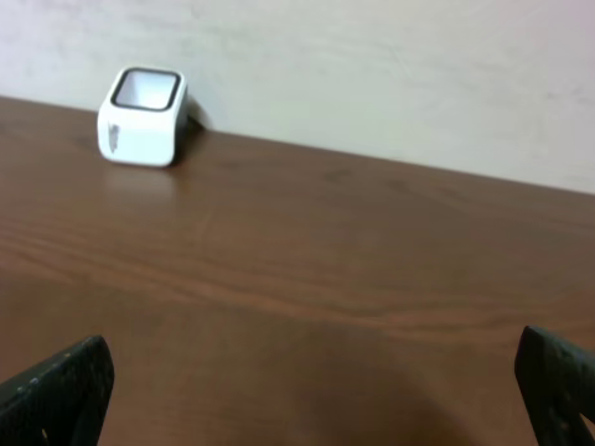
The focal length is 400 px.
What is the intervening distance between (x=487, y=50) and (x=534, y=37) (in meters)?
0.059

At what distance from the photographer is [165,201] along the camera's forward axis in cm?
43.3

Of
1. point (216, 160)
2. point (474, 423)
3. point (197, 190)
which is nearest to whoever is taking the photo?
point (474, 423)

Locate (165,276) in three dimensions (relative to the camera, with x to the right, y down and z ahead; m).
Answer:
(-0.111, 0.045, 0.341)

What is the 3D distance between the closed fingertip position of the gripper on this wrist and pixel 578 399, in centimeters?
5.5

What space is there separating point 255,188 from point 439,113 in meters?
0.292

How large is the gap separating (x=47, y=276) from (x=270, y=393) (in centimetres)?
20.2

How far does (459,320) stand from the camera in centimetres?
34.3

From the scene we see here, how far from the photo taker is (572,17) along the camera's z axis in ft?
1.619

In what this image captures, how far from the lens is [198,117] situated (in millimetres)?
609

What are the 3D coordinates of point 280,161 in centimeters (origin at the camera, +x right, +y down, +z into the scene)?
(-2.3, -8.5, 55.8)

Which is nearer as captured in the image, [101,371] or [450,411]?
[101,371]

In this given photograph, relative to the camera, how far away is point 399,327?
12.89 inches

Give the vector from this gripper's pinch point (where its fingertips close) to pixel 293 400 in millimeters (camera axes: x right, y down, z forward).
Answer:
(-5, 81, 166)

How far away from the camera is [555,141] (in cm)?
57.7

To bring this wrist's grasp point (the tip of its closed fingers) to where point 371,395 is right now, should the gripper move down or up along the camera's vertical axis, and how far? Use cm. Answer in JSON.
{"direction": "down", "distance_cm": 8.3}

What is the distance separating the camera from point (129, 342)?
11.10 inches

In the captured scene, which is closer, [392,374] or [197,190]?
[392,374]

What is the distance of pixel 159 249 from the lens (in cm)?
36.9

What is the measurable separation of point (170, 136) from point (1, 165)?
0.184 m

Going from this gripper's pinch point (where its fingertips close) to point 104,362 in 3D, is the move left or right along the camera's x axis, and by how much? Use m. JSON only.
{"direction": "left", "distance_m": 0.046}

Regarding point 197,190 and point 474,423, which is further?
point 197,190

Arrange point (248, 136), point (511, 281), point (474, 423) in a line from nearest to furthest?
point (474, 423) → point (511, 281) → point (248, 136)

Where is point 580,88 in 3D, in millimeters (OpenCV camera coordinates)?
(387, -184, 535)

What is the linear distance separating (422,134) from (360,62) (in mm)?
140

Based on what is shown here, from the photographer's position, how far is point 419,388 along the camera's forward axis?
0.282 meters

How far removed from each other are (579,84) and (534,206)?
17.4 cm
